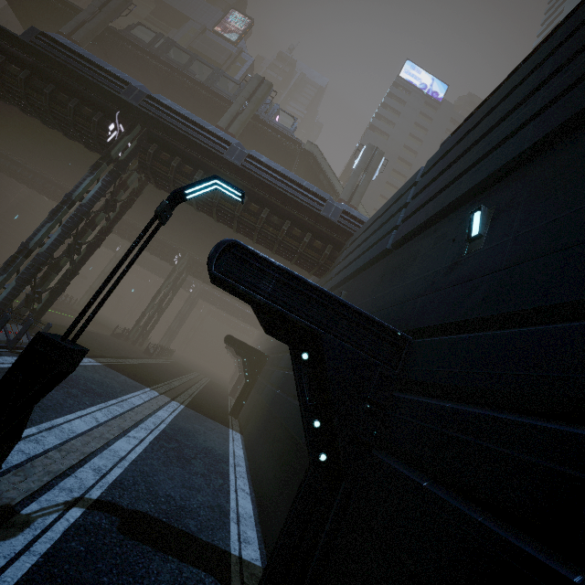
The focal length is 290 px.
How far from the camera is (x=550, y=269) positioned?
3.18 metres

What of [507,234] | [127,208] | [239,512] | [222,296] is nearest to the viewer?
[507,234]

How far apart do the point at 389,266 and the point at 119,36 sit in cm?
4014

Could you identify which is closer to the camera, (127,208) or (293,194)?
(293,194)

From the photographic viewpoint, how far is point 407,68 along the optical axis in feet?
186

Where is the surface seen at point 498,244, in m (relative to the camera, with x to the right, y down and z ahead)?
(3.20, -0.74, 4.54)

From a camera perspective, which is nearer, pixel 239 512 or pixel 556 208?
pixel 556 208

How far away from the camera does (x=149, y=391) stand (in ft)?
50.9

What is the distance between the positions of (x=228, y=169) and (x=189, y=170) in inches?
81.2

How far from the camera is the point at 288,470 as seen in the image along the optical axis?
771 cm

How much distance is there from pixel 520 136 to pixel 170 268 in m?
50.2

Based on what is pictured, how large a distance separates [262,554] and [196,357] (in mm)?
66501

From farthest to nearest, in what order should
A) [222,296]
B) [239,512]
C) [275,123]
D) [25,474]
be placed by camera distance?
[222,296]
[275,123]
[239,512]
[25,474]

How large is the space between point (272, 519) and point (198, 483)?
2.41 meters

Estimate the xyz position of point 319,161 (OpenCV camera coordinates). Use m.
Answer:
(3.02, -14.69, 32.75)

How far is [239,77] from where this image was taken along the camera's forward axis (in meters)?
47.8

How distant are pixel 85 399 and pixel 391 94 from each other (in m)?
66.0

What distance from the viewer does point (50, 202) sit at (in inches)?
1841

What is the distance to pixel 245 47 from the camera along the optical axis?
173 ft

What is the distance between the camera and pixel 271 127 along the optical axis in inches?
1260

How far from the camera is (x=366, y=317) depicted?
193 inches

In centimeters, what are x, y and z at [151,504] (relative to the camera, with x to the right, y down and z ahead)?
(-294, 441, 609)

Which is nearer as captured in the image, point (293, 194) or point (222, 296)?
point (293, 194)
